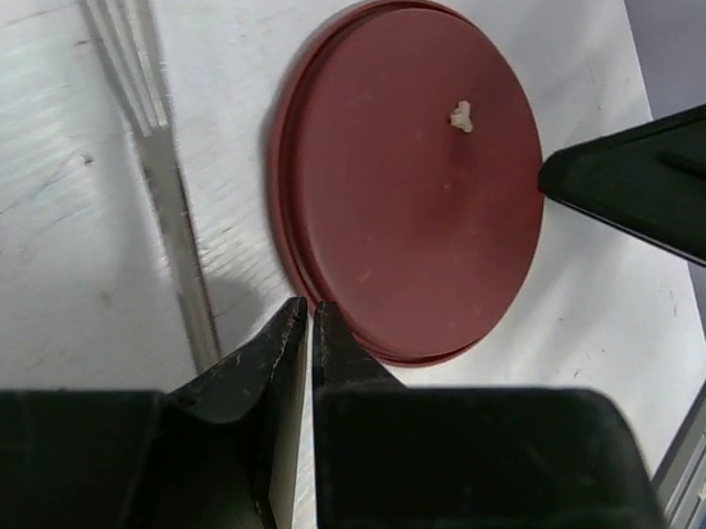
Q: Need depth of the spot at pixel (574,254) from the camera. Write numbers in words.
A: Twenty-seven centimetres
Q: how far away is the spot at pixel (135,209) from the spot at pixel (121,364)
Write numbers in words.
A: Four centimetres
Q: Compared with the spot at pixel (42,323), is the spot at pixel (652,448) farther from the camera? Answer yes or no.
A: Yes
Q: Estimate the real-world distance between the spot at pixel (42,323) and the spot at pixel (652,448). Write numbers in words.
A: Thirty-eight centimetres
